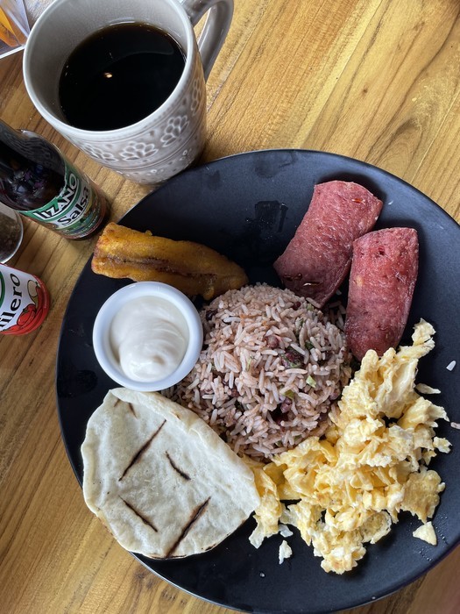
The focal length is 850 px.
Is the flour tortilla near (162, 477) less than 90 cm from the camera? yep
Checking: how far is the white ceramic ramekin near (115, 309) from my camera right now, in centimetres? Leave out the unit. 48.1
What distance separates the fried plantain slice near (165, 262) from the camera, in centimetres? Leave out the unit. 49.8
